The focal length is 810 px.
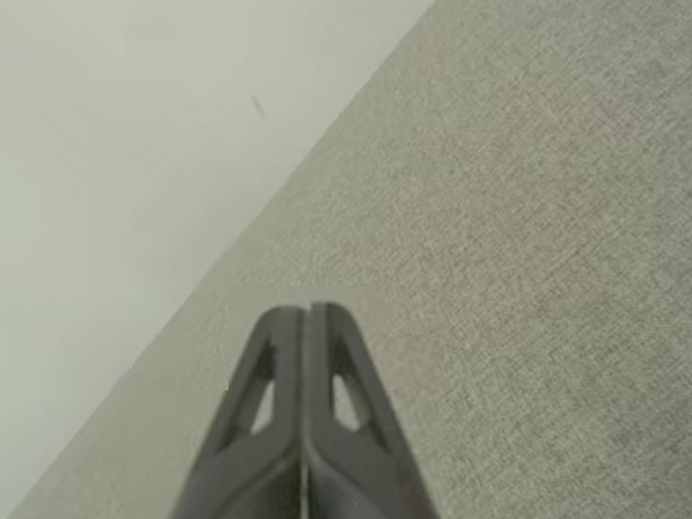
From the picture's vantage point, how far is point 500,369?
235mm

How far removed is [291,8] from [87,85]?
161mm

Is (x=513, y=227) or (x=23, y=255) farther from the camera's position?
(x=23, y=255)

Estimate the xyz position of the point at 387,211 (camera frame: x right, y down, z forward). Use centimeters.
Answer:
(1.9, -2.2, 35.9)

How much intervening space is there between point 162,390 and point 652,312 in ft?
1.043

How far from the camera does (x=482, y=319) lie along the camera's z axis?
256 mm

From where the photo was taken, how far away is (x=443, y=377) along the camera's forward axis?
25.5 centimetres

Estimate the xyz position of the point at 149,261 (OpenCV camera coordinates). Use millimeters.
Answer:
(-166, 2, 668)

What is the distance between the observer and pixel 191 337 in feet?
1.529

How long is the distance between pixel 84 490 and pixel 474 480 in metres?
0.328

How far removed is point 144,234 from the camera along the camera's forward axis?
0.656 meters

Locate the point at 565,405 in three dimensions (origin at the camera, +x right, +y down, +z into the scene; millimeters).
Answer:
(58, 39, 209)

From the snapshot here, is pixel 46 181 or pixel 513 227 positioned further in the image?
pixel 46 181

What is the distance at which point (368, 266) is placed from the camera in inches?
13.56

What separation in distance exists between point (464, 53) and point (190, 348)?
219mm

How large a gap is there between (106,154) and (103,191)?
0.032 metres

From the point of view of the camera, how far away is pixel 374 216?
0.368 meters

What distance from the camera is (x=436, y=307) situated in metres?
0.281

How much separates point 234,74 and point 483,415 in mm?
429

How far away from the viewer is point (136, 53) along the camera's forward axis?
23.03 inches
